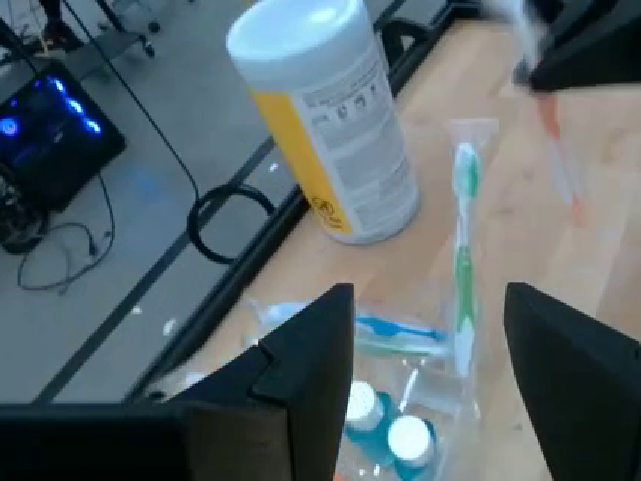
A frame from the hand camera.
Question: Left or right of the gripper: the toothbrush at pixel (466, 169)? Tell me briefly.
Answer: Right, judging by the image.

Question: How far forward must the end effector still travel before its fingertips come level with the toothbrush at pixel (466, 169)? Tell me briefly.
Answer: Looks like 17 centimetres.

Question: Is 10 centimetres more than the distance from the fingertips to the small blue bottle at pixel (410, 430)? (yes/no)
Answer: no

